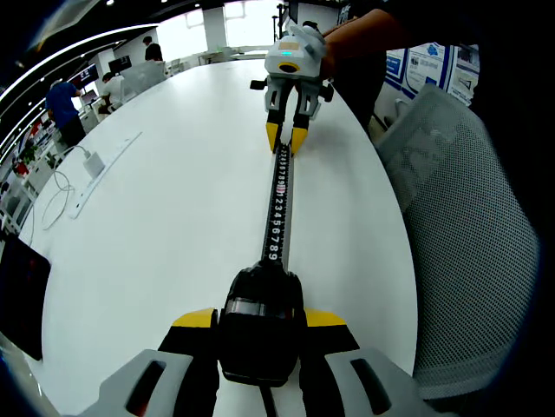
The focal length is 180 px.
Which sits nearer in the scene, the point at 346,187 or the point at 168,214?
the point at 168,214

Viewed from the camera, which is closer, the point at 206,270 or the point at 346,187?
the point at 206,270

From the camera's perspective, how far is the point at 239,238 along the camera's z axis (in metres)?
0.199

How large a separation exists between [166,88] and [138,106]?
24.2 cm

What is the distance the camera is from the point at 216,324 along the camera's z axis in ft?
0.278

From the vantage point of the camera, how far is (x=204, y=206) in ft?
0.737

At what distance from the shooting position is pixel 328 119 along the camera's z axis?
36.5 cm

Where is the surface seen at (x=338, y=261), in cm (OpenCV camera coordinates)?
(7.6, 4.3, 18.1)

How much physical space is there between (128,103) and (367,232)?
1.238m

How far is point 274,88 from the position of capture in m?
0.230

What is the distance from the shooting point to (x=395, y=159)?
0.274 meters

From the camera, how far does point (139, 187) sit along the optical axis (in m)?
0.252

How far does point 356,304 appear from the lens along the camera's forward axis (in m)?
0.154

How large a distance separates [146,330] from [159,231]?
0.397 ft

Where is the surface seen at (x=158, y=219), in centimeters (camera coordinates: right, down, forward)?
(-14.2, -0.2, 21.5)

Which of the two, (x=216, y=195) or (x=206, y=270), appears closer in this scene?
(x=206, y=270)

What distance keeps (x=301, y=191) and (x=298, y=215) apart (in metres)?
0.038

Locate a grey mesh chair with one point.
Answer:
[460, 218]
